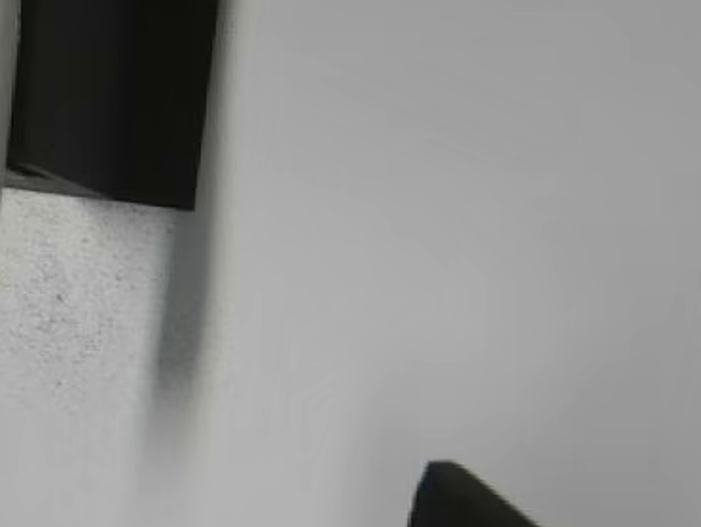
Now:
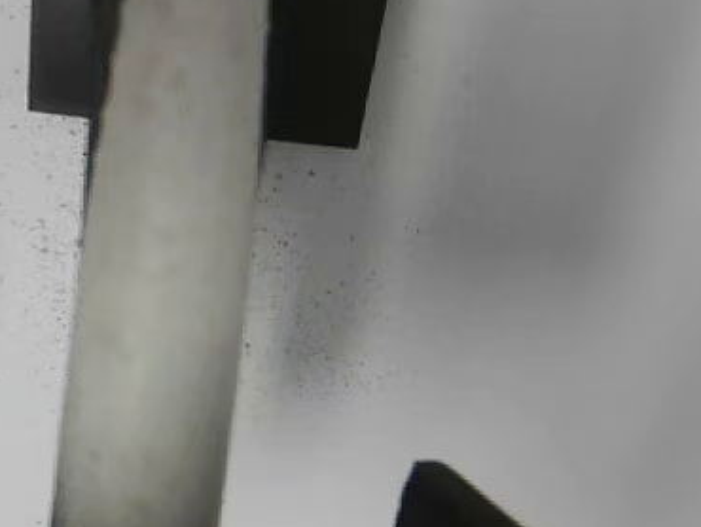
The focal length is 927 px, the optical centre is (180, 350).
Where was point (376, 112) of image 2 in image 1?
[209, 192]
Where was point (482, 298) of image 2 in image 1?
[288, 321]
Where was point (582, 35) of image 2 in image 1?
[328, 145]
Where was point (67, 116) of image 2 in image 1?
[19, 190]
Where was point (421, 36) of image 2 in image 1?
[232, 146]
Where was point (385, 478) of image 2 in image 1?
[233, 470]
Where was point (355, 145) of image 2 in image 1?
[192, 208]
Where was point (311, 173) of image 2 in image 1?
[171, 231]
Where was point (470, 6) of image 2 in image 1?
[260, 129]
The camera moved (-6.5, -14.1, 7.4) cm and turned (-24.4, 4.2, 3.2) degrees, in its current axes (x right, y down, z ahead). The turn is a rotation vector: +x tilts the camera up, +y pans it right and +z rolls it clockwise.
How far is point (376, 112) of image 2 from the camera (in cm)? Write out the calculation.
Same point in image 1: (209, 192)
Lens distortion: small
With the camera's turn undone = (209, 192) rotated by (24.4, -4.2, -3.2) degrees = (116, -277)
Parallax in y = -277 - 112 = -389 px
Pixels from centre = -277 - 350 = -627 px
Depth = (focal length * move down - pixels from centre * move ahead) / parallax = (927 * (-14.1) - (-627) * 7.4) / (-389) = (-13070.7 - (-4639.8)) / (-389) = -8430.9 / (-389) = 21.7 cm
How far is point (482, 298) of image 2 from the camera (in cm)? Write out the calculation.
Same point in image 1: (288, 321)
Lens distortion: small
With the camera's turn undone = (288, 321) rotated by (24.4, -4.2, -3.2) degrees = (213, -109)
Parallax in y = -109 - 298 = -407 px
Pixels from centre = -109 - 350 = -459 px
Depth = (focal length * move down - pixels from centre * move ahead) / parallax = (927 * (-14.1) - (-459) * 7.4) / (-407) = (-13070.7 - (-3396.6)) / (-407) = -9674.1 / (-407) = 23.8 cm
